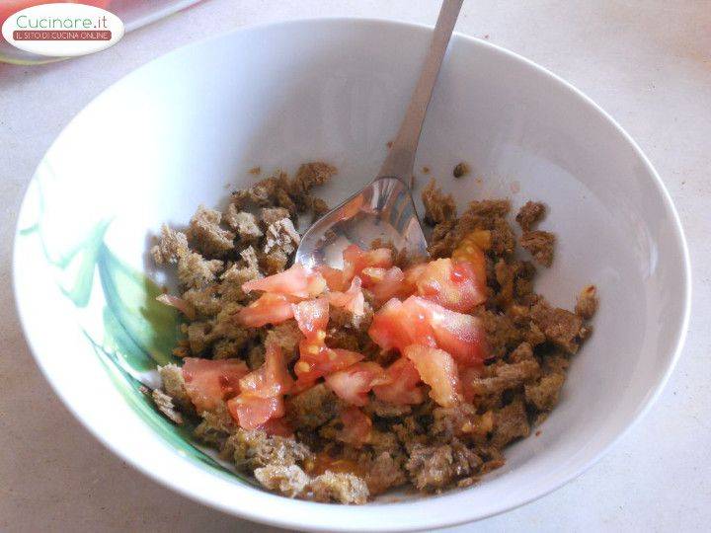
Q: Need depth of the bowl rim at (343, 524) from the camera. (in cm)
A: About 27.6 cm from the camera.
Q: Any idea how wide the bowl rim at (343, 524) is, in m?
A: Best guess: 0.183 m.
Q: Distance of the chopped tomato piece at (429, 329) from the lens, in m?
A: The camera is 0.334 m from the chopped tomato piece at (429, 329).
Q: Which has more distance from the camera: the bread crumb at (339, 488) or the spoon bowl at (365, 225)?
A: The more distant is the spoon bowl.
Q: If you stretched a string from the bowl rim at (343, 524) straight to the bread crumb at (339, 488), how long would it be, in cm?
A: roughly 2.7 cm
